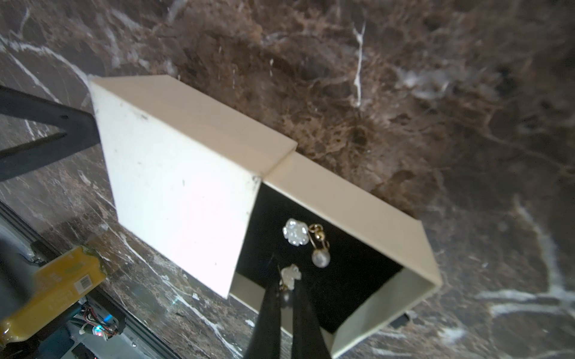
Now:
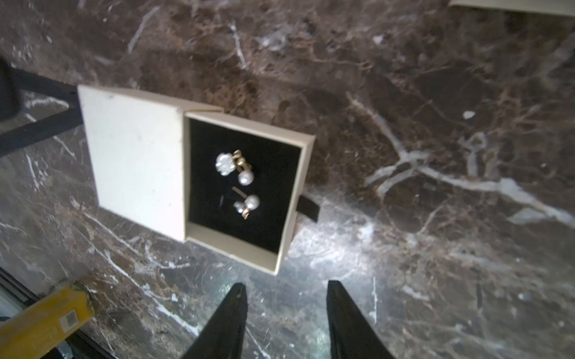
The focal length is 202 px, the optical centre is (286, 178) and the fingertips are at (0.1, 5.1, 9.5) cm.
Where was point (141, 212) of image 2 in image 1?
[177, 253]
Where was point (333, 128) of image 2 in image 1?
[467, 227]
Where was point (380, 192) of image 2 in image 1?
[495, 310]
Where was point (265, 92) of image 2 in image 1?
[379, 149]
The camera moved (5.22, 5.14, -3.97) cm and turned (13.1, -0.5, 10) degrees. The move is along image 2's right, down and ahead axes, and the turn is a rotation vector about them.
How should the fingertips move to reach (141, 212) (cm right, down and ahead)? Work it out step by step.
Match in image 1: (177, 253)
Lens distortion: small
With the camera's turn undone = (177, 253) rotated by (-13.1, 0.5, -10) degrees = (186, 332)
Shift in y = 332 - 212 = 120 px
Pixels from centre = 332 - 178 = 154 px
Depth = (focal length · move down - pixels from centre · move ahead) / shift = (202 · 5.14 - 154 · (-3.97)) / 120 = (1038.28 - (-611.38)) / 120 = 1649.66 / 120 = 13.7 cm
Right of the camera ≈ -9.9 cm
Down from the camera ≈ 2.2 cm
Offset = (right, down, depth) - fingertips = (-9.9, 2.2, 13.7) - (0.1, 5.1, 9.5) = (-10.0, -2.9, 4.2) cm
If I closed now, would that point be between the fingertips? no
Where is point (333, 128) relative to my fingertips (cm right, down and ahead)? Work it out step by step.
Match in image 1: (467, 227)
Lens distortion: small
With the camera's turn undone = (467, 227) rotated by (-13.1, 0.5, -10) degrees = (493, 244)
Shift in x = 493 - 333 = 160 px
Pixels from centre = 493 - 286 = 207 px
Depth = (focal length · move right - pixels from centre · move ahead) / shift = (202 · 5.22 - 207 · (-3.97)) / 160 = (1054.44 - (-821.79)) / 160 = 1876.23 / 160 = 11.7 cm
Right of the camera ≈ 2.7 cm
Down from the camera ≈ -2.7 cm
Offset = (right, down, depth) - fingertips = (2.7, -2.7, 11.7) - (0.1, 5.1, 9.5) = (2.6, -7.8, 2.2) cm
If I closed now, would that point be between the fingertips? no
